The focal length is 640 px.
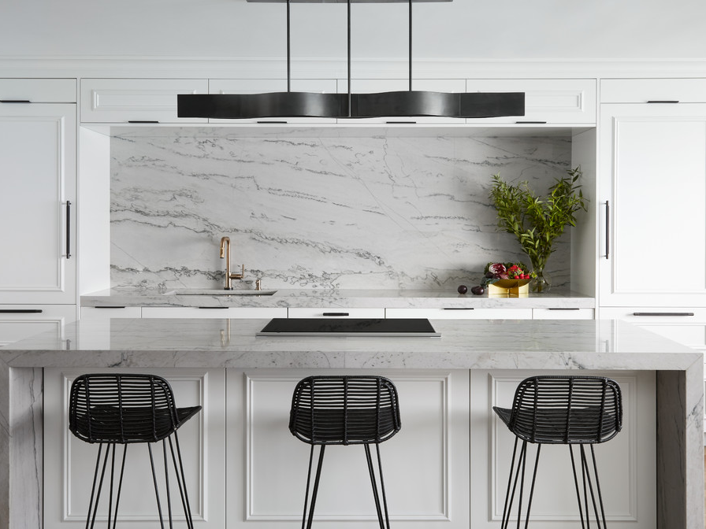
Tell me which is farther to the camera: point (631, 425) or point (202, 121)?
point (202, 121)

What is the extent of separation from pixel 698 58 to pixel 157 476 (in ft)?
12.6

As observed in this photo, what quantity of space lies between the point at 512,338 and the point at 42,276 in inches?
116

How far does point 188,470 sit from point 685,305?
315 cm

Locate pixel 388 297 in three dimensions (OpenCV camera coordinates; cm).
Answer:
(23, 21, 405)

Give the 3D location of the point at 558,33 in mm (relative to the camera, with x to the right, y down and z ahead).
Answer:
(1119, -1260, 3493)

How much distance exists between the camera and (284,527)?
2.60m

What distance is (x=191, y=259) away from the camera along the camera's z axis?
15.2 ft

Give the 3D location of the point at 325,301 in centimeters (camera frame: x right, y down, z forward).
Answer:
(-17, 23, 399)

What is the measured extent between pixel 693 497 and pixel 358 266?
8.94 feet

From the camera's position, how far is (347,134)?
441 centimetres

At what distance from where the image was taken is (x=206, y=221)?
4619 millimetres

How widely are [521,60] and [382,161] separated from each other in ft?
3.86

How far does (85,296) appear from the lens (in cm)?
402

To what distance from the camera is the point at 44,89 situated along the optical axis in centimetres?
398

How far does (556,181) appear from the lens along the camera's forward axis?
15.0 ft

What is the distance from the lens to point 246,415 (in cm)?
258

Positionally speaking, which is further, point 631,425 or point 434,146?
point 434,146

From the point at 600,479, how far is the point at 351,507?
101 centimetres

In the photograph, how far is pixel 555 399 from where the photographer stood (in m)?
2.19
